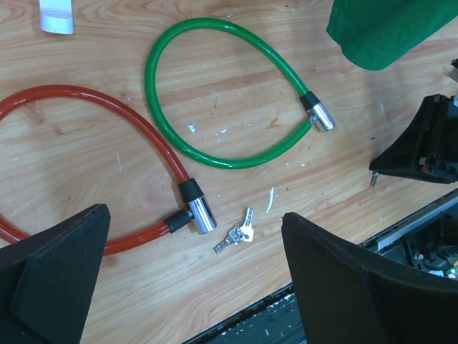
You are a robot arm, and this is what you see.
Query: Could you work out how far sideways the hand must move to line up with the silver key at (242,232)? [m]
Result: 0.054m right, approximately.
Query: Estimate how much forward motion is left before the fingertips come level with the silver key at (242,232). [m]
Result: 0.105m from the fingertips.
